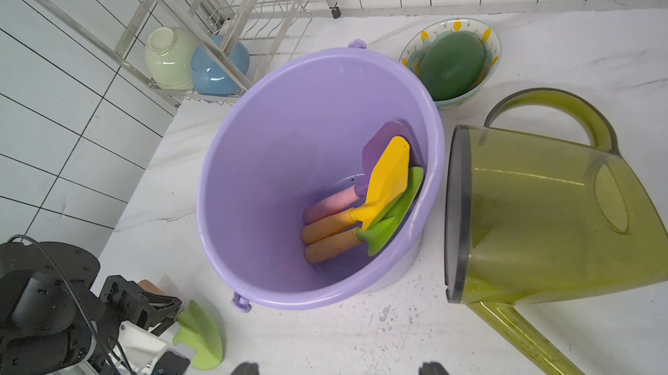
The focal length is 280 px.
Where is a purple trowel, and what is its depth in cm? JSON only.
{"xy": [340, 200], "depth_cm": 34.2}
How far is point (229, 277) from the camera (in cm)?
21.3
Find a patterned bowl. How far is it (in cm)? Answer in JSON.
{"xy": [419, 45], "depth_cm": 37.8}
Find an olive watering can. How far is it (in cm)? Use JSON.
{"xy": [555, 227], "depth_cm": 23.4}
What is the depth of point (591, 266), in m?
0.228
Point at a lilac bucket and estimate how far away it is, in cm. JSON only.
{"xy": [284, 156], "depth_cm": 32.9}
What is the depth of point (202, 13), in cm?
65.7
